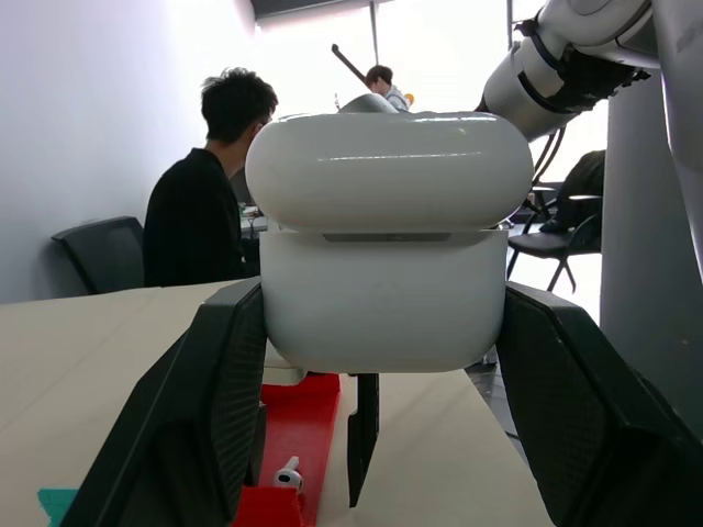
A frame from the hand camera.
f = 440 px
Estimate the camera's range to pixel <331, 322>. 8.6 cm
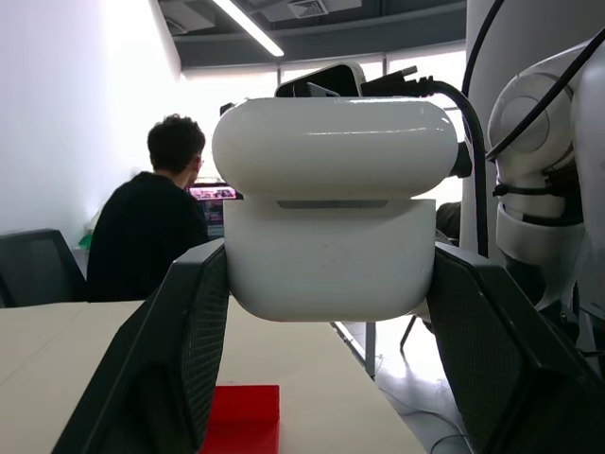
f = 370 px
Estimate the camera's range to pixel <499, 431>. 6.5 cm
